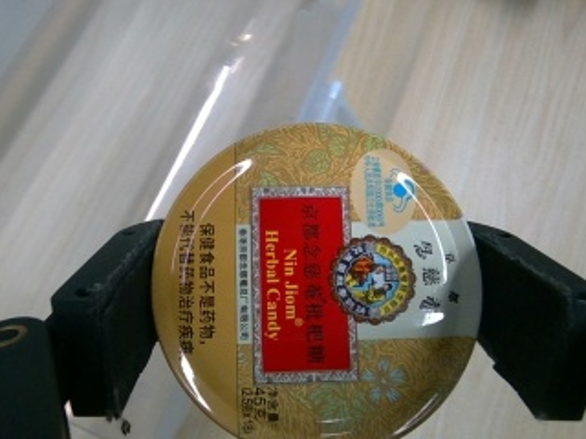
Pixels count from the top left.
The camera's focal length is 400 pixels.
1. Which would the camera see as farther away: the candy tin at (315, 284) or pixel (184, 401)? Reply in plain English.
Between the candy tin at (315, 284) and pixel (184, 401), the greater distance from the camera belongs to pixel (184, 401).
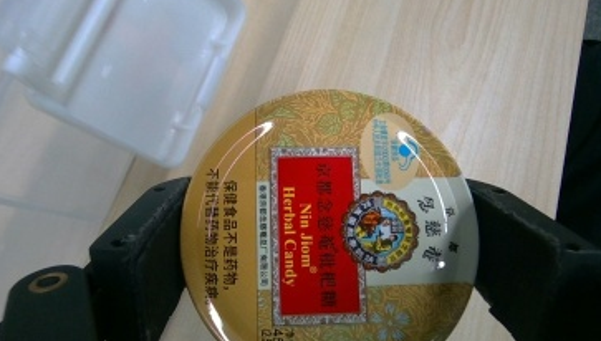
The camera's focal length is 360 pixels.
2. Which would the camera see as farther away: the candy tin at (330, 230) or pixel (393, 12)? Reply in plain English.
Between the candy tin at (330, 230) and pixel (393, 12), the greater distance from the camera belongs to pixel (393, 12).
